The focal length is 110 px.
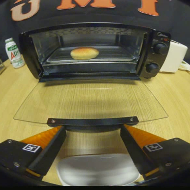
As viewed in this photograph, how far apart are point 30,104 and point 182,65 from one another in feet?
2.068

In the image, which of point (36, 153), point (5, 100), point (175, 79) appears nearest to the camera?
point (36, 153)

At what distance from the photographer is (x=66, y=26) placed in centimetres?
16.9

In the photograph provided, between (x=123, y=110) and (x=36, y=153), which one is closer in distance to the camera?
(x=36, y=153)

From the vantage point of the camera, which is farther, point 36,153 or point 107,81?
point 107,81

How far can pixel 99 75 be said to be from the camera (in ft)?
0.880

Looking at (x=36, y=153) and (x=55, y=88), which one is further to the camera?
(x=55, y=88)

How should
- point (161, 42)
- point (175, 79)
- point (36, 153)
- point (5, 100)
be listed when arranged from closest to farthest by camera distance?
1. point (36, 153)
2. point (161, 42)
3. point (5, 100)
4. point (175, 79)

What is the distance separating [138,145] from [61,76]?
0.247 meters

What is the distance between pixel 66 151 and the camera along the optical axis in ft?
0.497

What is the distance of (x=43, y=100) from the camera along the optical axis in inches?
9.38

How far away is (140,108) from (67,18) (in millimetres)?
781

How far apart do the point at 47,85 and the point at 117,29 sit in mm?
246

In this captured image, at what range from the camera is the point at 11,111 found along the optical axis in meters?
0.205

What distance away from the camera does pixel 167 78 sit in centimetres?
31.2

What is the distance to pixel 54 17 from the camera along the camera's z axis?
52.3 centimetres

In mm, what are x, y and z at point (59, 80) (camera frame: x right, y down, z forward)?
(-95, -45, 268)

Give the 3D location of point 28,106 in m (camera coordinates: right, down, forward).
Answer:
(-0.162, 0.034, 0.222)

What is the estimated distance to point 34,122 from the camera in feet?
0.626

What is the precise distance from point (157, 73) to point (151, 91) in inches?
2.36

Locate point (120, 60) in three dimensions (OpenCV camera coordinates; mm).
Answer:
(64, -100, 251)

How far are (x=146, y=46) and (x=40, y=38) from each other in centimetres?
26.3

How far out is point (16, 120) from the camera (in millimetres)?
188
